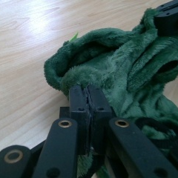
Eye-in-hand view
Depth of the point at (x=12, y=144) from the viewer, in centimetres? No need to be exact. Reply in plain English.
The estimated depth of the point at (x=12, y=144) from the camera is 17 centimetres.
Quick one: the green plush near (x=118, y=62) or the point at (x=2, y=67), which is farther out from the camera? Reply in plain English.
Of the point at (x=2, y=67) and the green plush near (x=118, y=62), the more remote from the camera is the point at (x=2, y=67).
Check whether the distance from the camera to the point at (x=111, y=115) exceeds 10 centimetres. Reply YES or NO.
NO.
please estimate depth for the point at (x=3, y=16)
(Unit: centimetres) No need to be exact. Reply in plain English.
Measured from the camera, the point at (x=3, y=16) is 27 centimetres away.
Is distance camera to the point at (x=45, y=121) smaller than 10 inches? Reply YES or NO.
YES.
